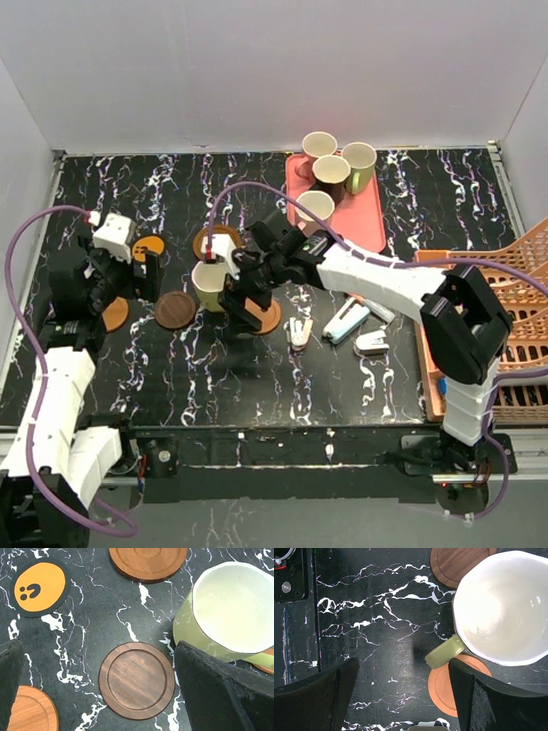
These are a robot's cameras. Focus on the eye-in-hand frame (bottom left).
The sideways correction needed to align the end effector with the yellow-green cup at pixel x=236, y=617 is 4.5 inches right.
Relative to the gripper, the dark brown coaster at pixel x=137, y=680 is on the right.
Measured at the fingertips, my distance to the orange face-print coaster at pixel x=41, y=588 is 8.6 inches.
